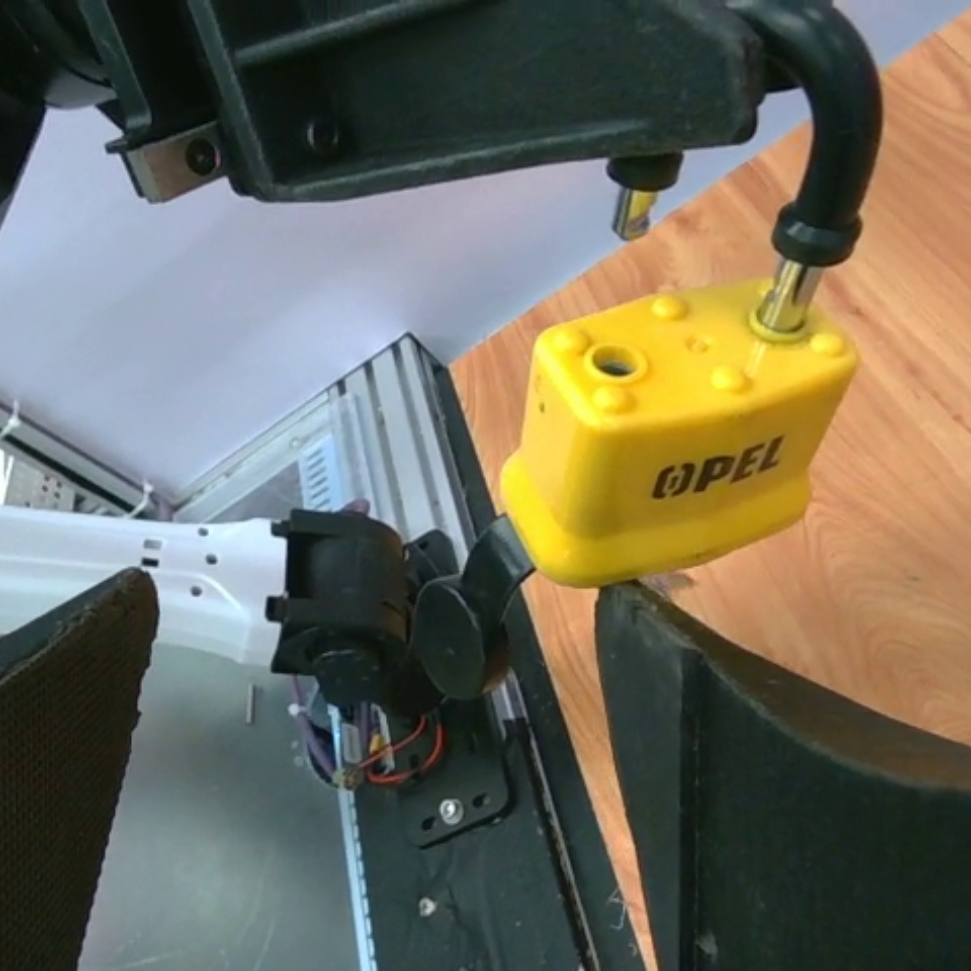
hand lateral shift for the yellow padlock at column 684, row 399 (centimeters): right: 4
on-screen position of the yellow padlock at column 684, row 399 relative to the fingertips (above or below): above
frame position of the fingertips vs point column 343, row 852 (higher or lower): higher
